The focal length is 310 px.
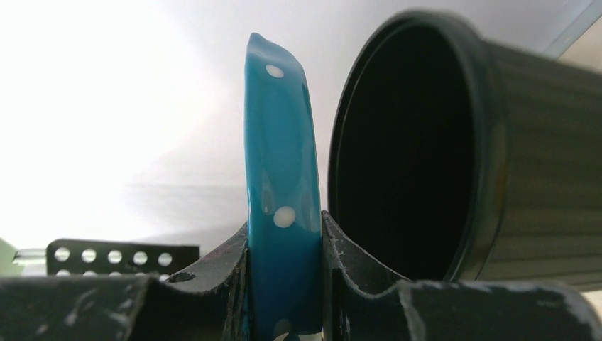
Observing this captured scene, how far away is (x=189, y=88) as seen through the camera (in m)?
0.447

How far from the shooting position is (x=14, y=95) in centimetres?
44.2

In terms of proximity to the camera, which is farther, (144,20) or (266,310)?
(144,20)

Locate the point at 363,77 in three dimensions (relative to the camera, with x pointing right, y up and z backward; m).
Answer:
(0.064, 0.098, -0.313)

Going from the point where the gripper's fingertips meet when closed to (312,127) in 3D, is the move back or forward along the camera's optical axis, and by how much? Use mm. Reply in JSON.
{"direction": "back", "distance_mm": 35}

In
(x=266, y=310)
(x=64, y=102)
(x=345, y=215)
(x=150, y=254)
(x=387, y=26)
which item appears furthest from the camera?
(x=150, y=254)

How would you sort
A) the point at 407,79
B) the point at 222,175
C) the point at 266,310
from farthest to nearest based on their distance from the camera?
the point at 222,175 > the point at 407,79 > the point at 266,310

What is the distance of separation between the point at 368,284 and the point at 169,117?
49.7 cm

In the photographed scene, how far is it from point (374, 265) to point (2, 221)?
994 mm

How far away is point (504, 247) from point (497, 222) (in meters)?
0.018

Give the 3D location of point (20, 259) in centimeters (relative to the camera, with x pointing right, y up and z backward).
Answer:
(-73.5, -22.8, -79.5)

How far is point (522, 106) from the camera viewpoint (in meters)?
0.149

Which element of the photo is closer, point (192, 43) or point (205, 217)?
point (192, 43)

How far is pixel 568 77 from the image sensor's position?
0.170 m

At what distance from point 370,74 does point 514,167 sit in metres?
0.194

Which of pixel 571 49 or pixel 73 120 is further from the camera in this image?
pixel 73 120

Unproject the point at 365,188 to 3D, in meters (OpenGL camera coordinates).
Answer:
(0.075, -0.018, -0.356)

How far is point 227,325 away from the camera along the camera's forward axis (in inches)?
2.37

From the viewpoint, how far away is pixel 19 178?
23.54 inches

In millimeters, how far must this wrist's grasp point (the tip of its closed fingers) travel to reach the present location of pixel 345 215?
205

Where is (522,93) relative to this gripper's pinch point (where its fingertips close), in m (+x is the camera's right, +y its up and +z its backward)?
(0.114, 0.060, -0.002)

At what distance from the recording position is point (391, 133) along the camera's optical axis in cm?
35.3

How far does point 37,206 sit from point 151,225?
0.794ft

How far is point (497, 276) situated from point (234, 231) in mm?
749

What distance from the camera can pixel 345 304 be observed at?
0.063m

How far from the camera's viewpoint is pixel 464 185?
13.33 inches

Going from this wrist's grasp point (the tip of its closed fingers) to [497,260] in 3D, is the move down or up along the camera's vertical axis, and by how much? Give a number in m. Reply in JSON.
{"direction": "down", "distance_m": 0.025}
